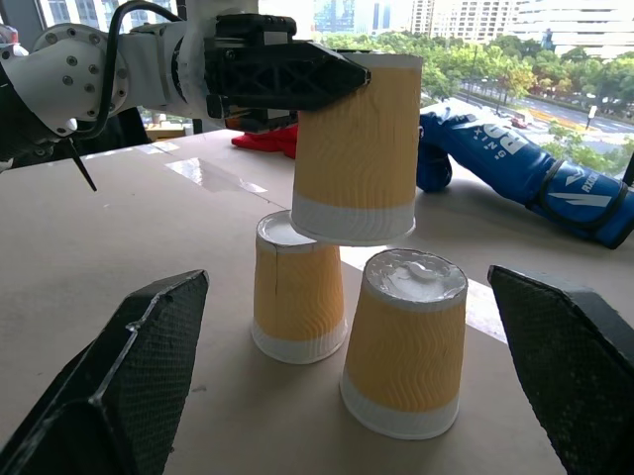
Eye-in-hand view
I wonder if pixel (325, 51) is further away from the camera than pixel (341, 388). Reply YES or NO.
NO

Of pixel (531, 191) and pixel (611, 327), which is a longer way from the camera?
Pixel (531, 191)

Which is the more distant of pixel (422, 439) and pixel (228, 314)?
Pixel (228, 314)

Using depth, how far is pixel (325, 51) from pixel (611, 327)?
Around 150 mm

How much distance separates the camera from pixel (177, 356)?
Around 80 mm

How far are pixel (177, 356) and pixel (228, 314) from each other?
Around 226 mm

